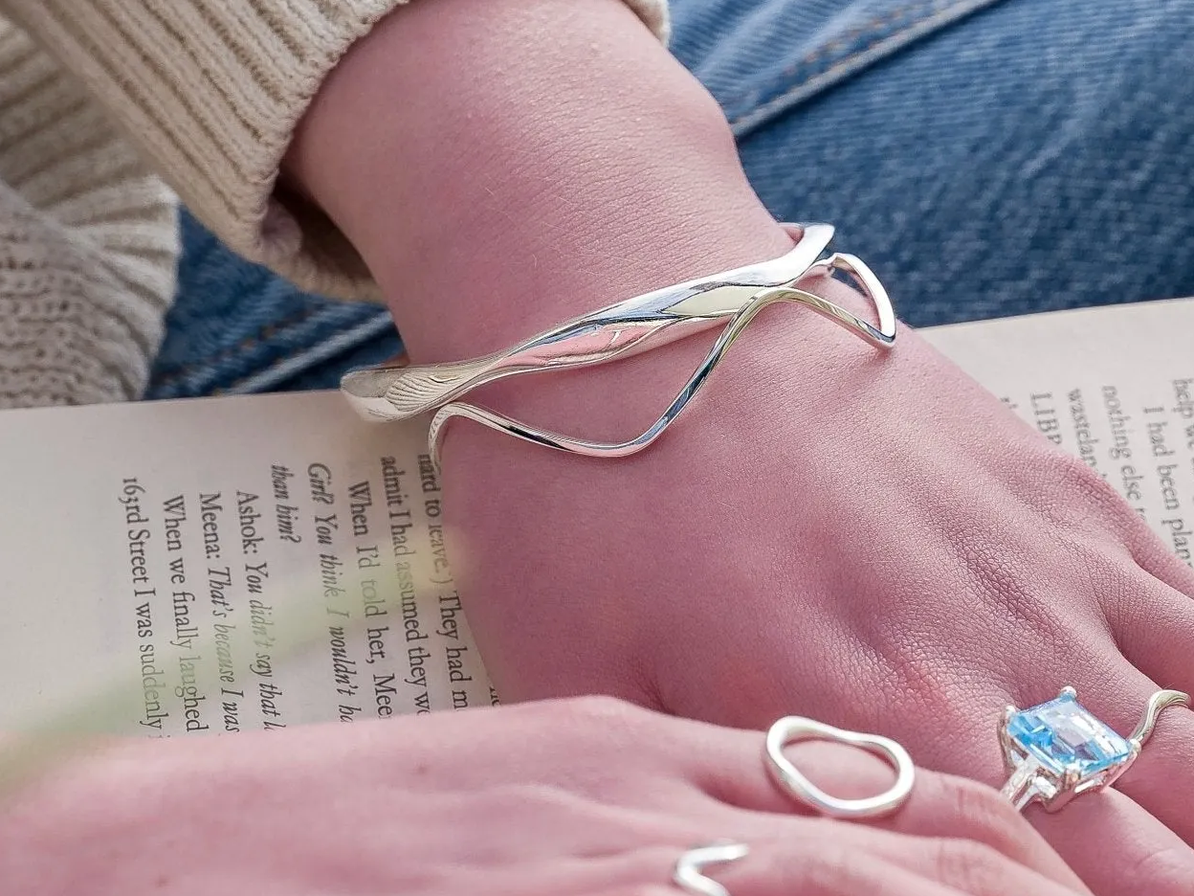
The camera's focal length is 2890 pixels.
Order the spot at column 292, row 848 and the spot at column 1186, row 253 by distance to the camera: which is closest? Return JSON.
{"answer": "spot at column 292, row 848"}

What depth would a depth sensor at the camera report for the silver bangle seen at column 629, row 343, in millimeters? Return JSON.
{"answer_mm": 355}

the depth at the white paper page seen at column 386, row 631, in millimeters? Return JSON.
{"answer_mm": 363}

